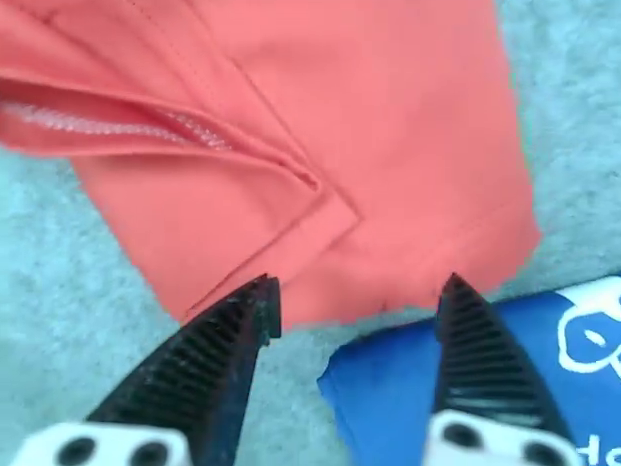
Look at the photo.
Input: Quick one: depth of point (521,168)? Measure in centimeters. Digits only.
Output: 16.0
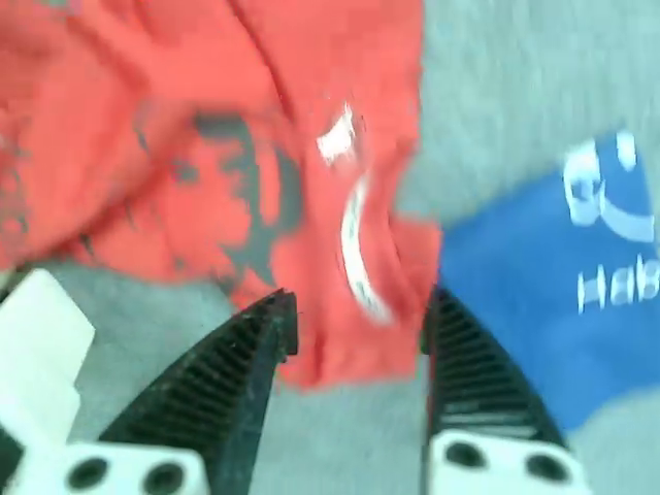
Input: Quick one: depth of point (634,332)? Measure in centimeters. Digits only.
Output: 29.7
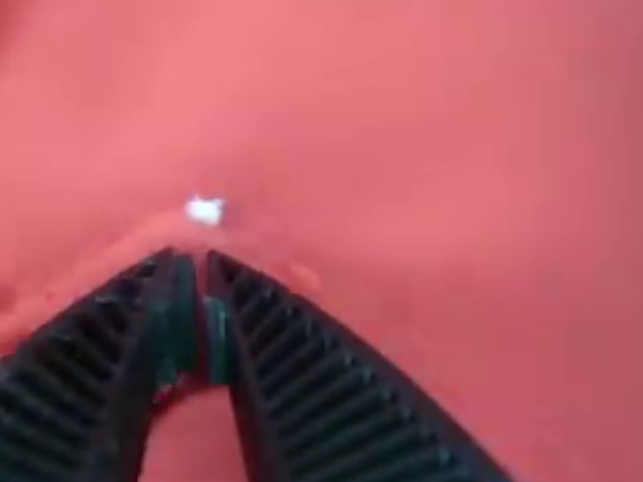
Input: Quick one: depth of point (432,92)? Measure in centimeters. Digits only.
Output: 12.6
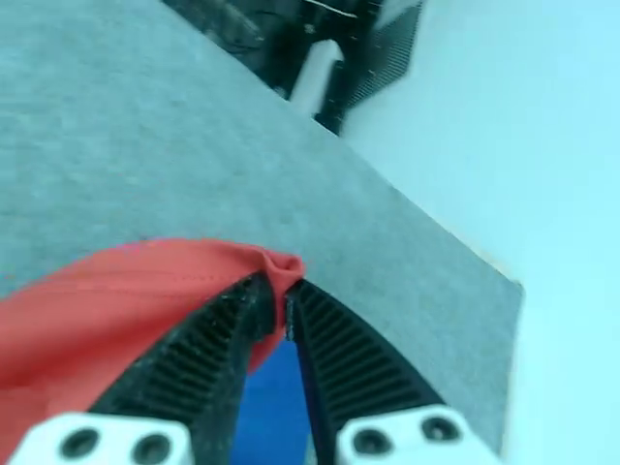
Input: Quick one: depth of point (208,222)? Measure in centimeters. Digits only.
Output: 31.7
